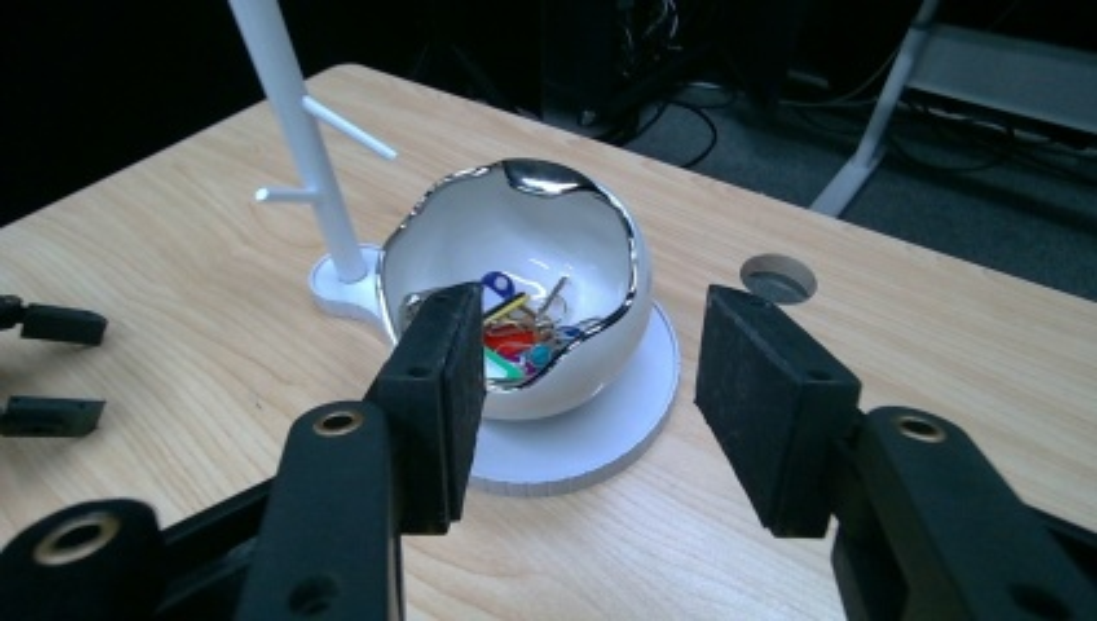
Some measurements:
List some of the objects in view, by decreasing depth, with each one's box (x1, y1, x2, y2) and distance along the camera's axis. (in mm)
- white ceramic bowl: [378, 160, 652, 419], 330 mm
- white round tray: [471, 303, 680, 497], 284 mm
- white mug tree stand: [230, 0, 680, 497], 284 mm

